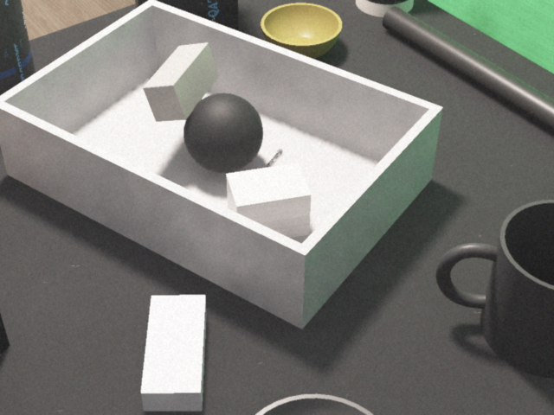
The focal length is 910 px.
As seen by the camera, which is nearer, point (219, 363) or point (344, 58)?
point (219, 363)

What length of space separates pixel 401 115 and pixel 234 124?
0.446 feet

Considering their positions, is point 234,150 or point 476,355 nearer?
point 476,355

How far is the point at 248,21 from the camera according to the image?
3.157ft

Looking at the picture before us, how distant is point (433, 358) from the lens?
0.633 metres

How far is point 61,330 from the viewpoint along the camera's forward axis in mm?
648

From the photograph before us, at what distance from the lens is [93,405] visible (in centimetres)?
60.0

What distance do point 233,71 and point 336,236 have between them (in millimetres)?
253

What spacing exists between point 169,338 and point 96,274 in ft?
0.337

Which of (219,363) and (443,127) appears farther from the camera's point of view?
(443,127)

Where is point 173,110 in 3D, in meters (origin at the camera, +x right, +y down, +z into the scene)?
(-0.083, -0.078, 0.733)

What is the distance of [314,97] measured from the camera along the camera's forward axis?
78.7 cm

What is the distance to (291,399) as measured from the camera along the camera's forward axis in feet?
1.898

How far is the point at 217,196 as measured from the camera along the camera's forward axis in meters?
0.751

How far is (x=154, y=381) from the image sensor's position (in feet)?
1.938

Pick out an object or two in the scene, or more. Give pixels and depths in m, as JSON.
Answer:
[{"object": "block", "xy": [272, 198], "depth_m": 0.687}, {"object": "bowl", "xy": [302, 28], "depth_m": 0.934}]

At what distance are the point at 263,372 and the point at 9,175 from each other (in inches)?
11.79

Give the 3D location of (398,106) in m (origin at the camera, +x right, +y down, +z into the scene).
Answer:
(0.098, -0.081, 0.739)
